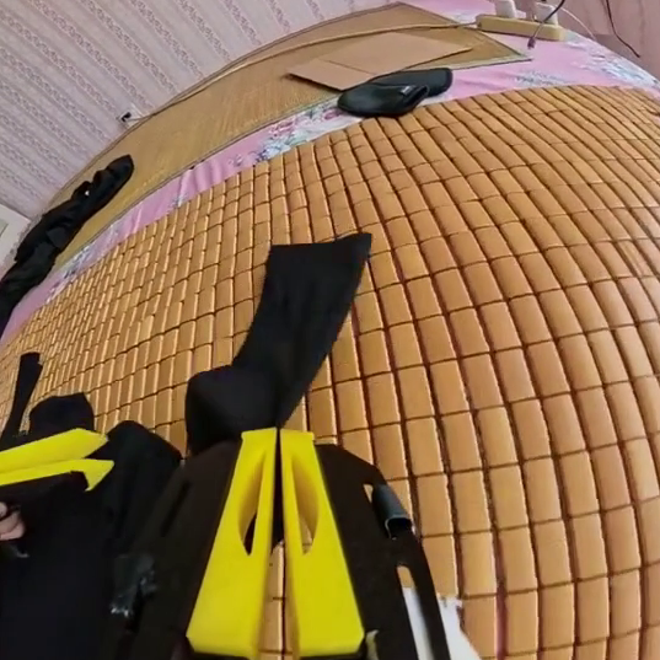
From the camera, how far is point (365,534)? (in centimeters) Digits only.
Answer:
6.9
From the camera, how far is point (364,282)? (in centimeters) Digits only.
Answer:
29.5
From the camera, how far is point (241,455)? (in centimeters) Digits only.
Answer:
9.3
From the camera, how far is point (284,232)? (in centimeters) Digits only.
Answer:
37.3
